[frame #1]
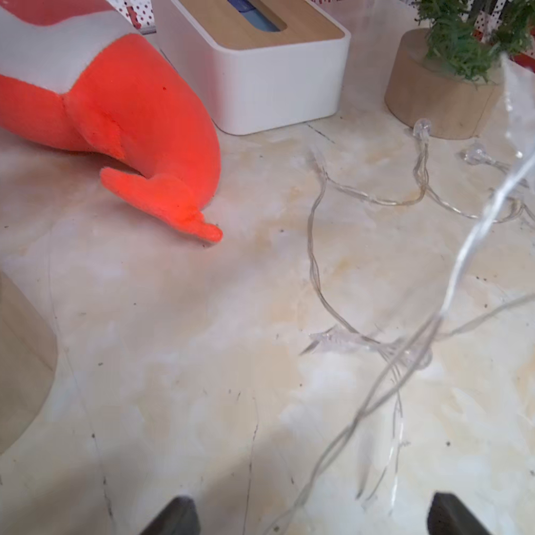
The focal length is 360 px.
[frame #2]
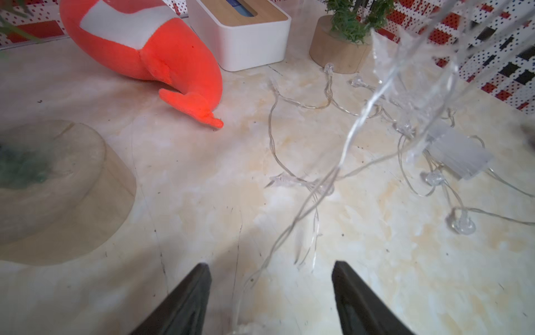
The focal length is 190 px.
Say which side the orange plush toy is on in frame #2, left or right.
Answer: Left
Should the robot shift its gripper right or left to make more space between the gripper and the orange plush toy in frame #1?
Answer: Right
